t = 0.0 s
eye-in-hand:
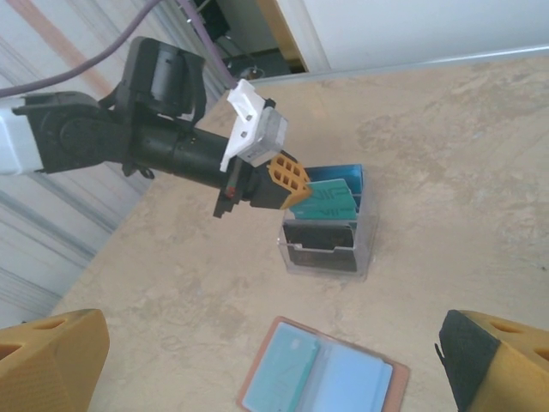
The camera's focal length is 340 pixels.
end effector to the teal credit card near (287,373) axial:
0.170 m
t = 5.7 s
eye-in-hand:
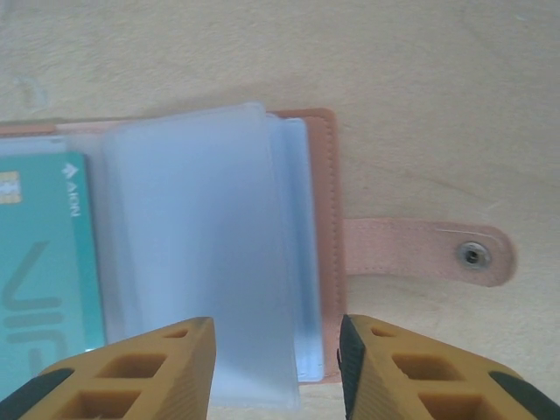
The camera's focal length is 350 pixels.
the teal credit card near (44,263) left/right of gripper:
left
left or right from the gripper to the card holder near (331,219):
right
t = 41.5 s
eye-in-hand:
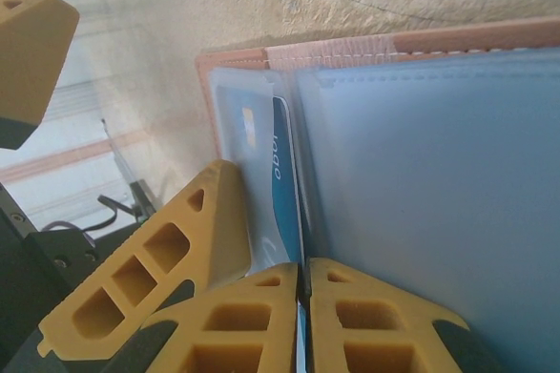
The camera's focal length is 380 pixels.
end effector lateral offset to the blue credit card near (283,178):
left by 0.006 m
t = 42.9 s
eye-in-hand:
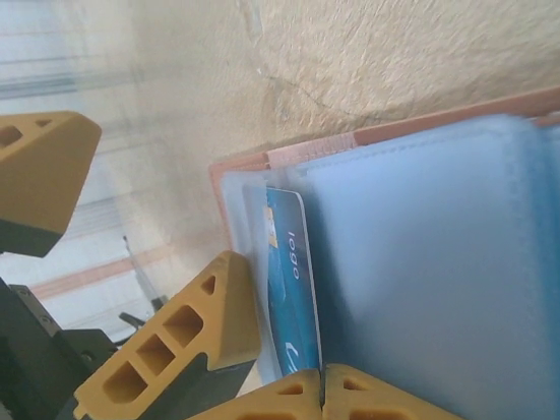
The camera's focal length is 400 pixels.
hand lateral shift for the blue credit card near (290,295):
left by 0.009 m
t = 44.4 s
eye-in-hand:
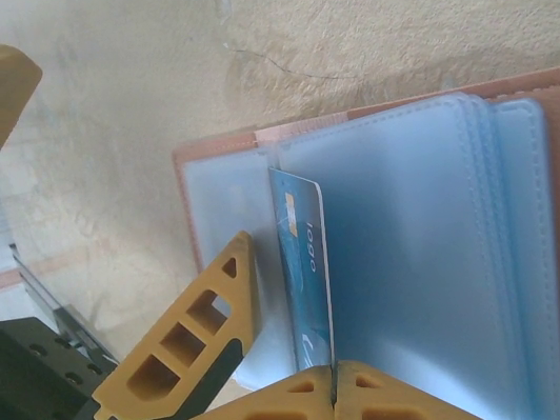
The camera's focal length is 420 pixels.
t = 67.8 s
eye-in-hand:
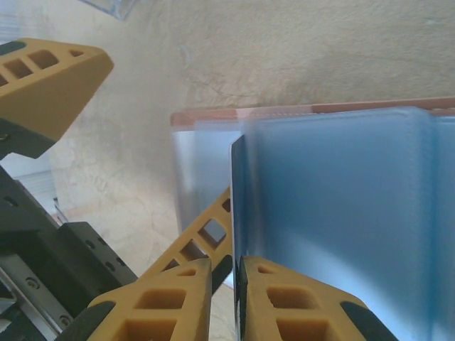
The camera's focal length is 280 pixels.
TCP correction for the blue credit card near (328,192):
right by 0.036 m, up by 0.020 m
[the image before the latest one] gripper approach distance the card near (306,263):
0.025 m
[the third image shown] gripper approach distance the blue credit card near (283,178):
0.016 m
